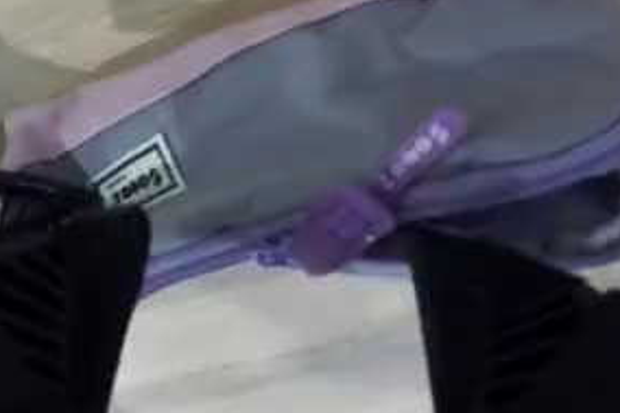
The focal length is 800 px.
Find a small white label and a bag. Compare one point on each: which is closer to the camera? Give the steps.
Small white label: at (138, 182), depth ≈ 25.3 cm
Bag: at (444, 97), depth ≈ 21.2 cm
Depths: 21.2 < 25.3
Closer: bag
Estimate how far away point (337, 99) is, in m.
0.223
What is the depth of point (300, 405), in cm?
41.1
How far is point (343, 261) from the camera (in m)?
0.214
